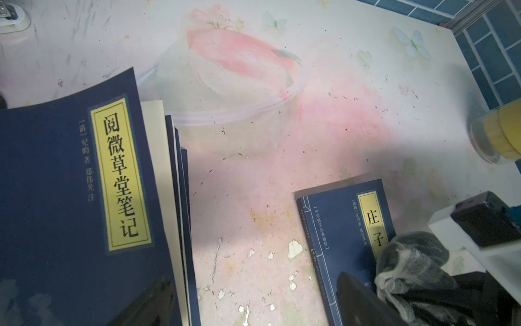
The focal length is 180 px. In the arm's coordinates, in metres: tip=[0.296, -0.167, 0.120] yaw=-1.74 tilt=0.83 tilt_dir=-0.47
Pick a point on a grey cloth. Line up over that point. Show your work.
Grey cloth: pixel (413, 257)
Spot straight below the gripper: (223, 257)
Error right in the image ≈ 0.187 m
Error up in the image ≈ -0.001 m
Image right, in the arm's axes = (cos(yaw), sin(yaw)) = (cos(-1.74), sin(-1.74)) = (-0.168, -0.986)
Image up, in the arm's axes = (-sin(yaw), cos(yaw)) = (0.986, -0.168)
Move = error right × image right + error up × image up = 0.187 × (-0.168, -0.986) + (-0.001) × (0.986, -0.168) = (-0.032, -0.184) m
Goal = tip + move = (0.296, -0.167) + (-0.032, -0.184) = (0.264, -0.351) m
Distance to move = √((-0.032)² + (-0.184)²) = 0.187 m
Lined up to begin with (within 0.02 m)? 0.187 ≥ 0.02, so no
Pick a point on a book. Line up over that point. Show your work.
Book: pixel (344, 215)
Spot straight below the gripper: (223, 257)
Error right in the image ≈ 0.145 m
Error up in the image ≈ 0.042 m
Image right, in the arm's axes = (cos(yaw), sin(yaw)) = (cos(-1.74), sin(-1.74)) = (-0.168, -0.986)
Image up, in the arm's axes = (-sin(yaw), cos(yaw)) = (0.986, -0.168)
Move = error right × image right + error up × image up = 0.145 × (-0.168, -0.986) + 0.042 × (0.986, -0.168) = (0.017, -0.150) m
Goal = tip + move = (0.296, -0.167) + (0.017, -0.150) = (0.313, -0.317) m
Distance to move = √(0.017² + (-0.150)²) = 0.151 m
Lined up to begin with (within 0.02 m)? 0.151 ≥ 0.02, so no
